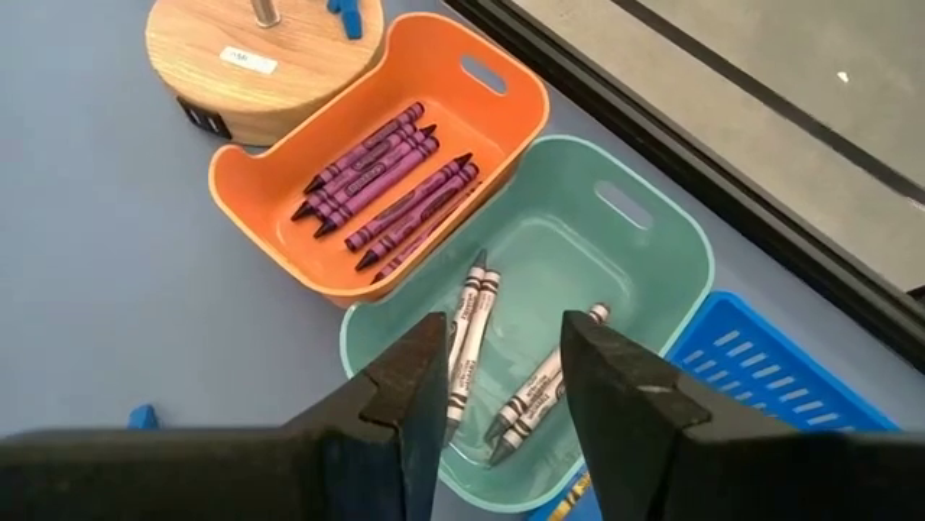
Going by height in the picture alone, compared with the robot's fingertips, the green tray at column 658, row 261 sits higher.
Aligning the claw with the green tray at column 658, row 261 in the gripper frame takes 8.9cm to the right and 2.9cm down.
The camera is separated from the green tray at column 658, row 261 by 23.5cm.
